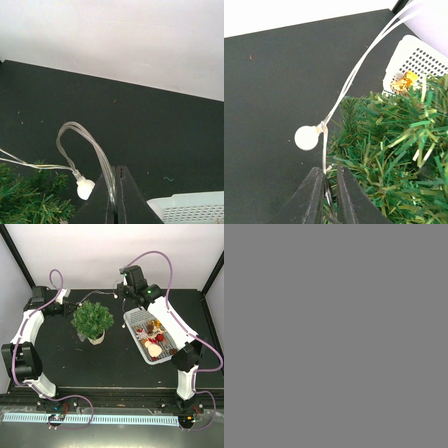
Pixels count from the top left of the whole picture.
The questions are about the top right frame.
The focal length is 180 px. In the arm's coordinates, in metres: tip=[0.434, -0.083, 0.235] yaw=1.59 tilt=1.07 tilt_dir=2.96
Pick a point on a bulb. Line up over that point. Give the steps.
Bulb: pixel (306, 137)
Going straight down, the gripper lands at: (281, 213)
Offset right in the picture ≈ 0.028 m
Offset up in the picture ≈ 0.129 m
Picture right, in the arm's axes = (cos(yaw), sin(yaw)) = (cos(1.59), sin(1.59)) = (-0.019, 1.000)
Picture up, in the arm's axes = (-sin(yaw), cos(yaw)) = (-1.000, -0.019)
Move = offset right · picture right + offset up · picture up = 0.028 · (-0.019, 1.000) + 0.129 · (-1.000, -0.019) = (-0.130, 0.026) m
Goal = tip + move = (0.434, -0.083) + (-0.130, 0.026) = (0.304, -0.057) m
Distance to move = √((-0.130)² + 0.026²) = 0.133 m
Lined up before the move (within 0.02 m)? 0.133 ≥ 0.02, so no
